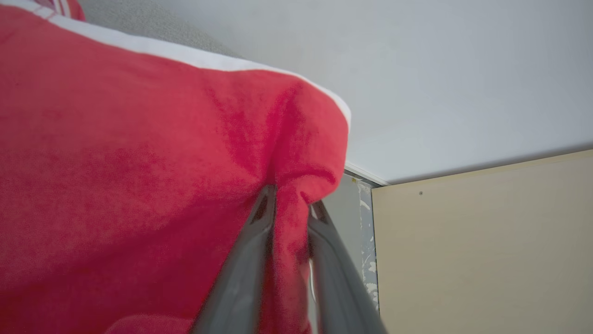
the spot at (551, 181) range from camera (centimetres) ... 45
